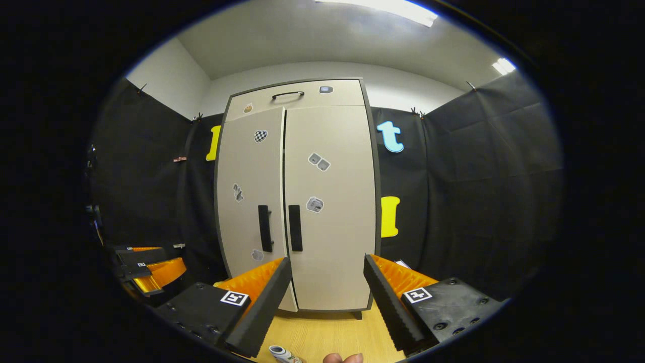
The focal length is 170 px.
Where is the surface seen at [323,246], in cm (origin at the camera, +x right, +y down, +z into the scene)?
(-0.1, 18.4, 40.6)

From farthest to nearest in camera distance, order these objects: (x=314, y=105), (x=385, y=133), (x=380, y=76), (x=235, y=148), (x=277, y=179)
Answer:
(x=380, y=76)
(x=385, y=133)
(x=314, y=105)
(x=235, y=148)
(x=277, y=179)

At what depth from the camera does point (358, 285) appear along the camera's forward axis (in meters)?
0.418

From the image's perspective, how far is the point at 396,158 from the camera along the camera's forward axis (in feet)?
3.682

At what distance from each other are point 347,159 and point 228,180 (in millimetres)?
331

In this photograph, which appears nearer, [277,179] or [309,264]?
[277,179]

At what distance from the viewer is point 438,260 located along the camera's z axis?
2.945 feet

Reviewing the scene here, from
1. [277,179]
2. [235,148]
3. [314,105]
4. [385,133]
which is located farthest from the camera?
[385,133]

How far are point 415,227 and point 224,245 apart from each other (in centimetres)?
127.9

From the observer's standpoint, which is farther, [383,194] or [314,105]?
[383,194]

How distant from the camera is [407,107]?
121.9 centimetres

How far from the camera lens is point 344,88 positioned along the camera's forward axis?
481mm

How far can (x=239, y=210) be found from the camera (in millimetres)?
352

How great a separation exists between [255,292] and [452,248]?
1256 millimetres

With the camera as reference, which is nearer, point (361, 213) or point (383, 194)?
point (361, 213)

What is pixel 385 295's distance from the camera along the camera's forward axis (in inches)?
2.93

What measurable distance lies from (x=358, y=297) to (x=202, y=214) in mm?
1027

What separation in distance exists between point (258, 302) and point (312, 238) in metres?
0.344

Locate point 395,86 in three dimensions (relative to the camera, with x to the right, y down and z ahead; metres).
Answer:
(0.987, -1.532, 1.660)

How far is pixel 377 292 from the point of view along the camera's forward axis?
0.295ft

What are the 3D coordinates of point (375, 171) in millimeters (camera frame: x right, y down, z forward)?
(148, -46, 442)

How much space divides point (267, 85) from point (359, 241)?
2.279ft

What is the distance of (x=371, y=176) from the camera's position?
0.438 meters
